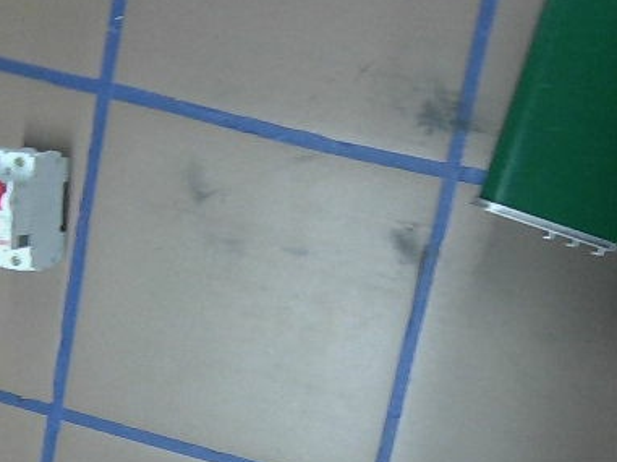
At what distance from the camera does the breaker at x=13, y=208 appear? 49.1 centimetres from the camera.
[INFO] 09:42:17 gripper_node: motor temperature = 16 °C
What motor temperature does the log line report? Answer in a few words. 16 °C
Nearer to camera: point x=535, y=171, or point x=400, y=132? Point x=535, y=171 is closest.
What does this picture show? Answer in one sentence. A scuffed, light-coloured surface marked with a grid of blue lines has a white device partly in view on the left and a green panel with a pale edge on the right.
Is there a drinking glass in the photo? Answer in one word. No
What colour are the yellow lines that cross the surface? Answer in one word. Blue
